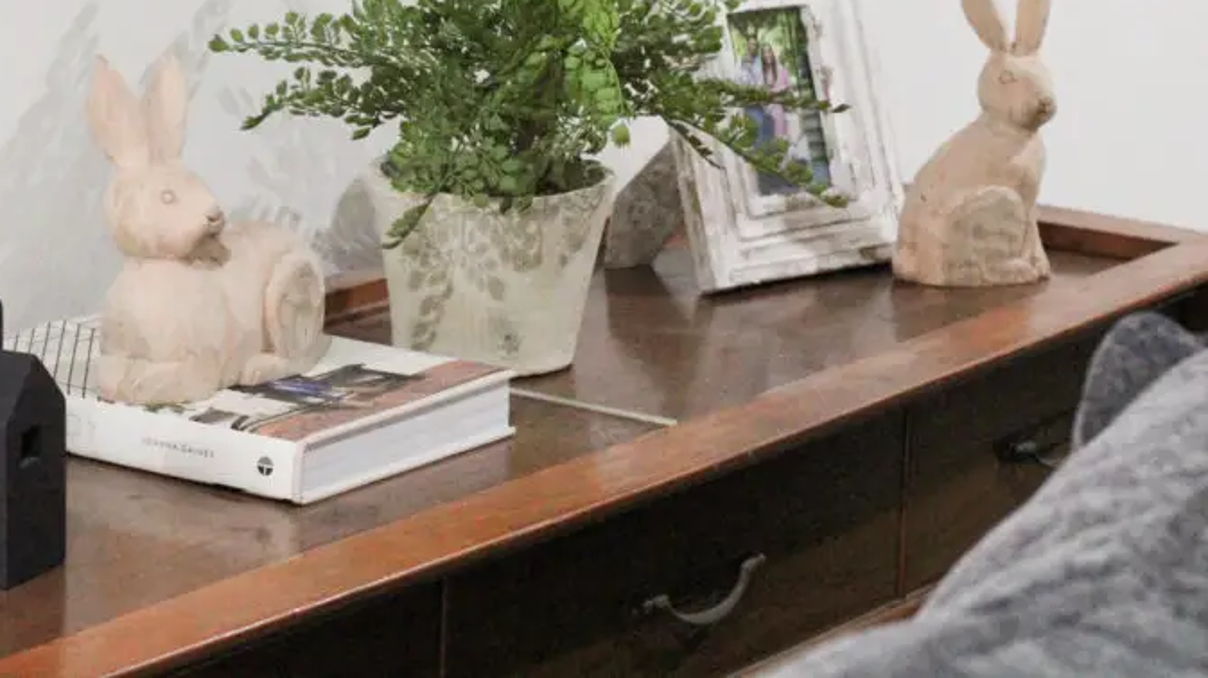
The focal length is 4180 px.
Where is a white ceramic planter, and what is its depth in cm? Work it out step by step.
Position in the image: (494, 277)
Edges: (390, 282), (591, 271)
Size in the image = √((591 − 390)² + (282 − 271)²) = 201 px
Actual size ≈ 12.3 cm
Depth = focal length × actual size ÷ size in the image = 4180 × 12.3 ÷ 201 = 255.8 cm
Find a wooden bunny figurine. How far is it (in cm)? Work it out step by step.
Position in the image: (191, 264)
Edges: (99, 58), (239, 381)
Size in the image = √((239 − 99)² + (381 − 58)²) = 352 px
Actual size ≈ 20.0 cm
Depth = focal length × actual size ÷ size in the image = 4180 × 20.0 ÷ 352 = 237.5 cm
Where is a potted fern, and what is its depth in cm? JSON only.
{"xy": [514, 85], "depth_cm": 250.0}
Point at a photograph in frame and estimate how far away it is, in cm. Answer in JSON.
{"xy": [826, 144], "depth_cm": 285.4}
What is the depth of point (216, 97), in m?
2.710
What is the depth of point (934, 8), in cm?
334.3
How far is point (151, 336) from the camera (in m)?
2.356
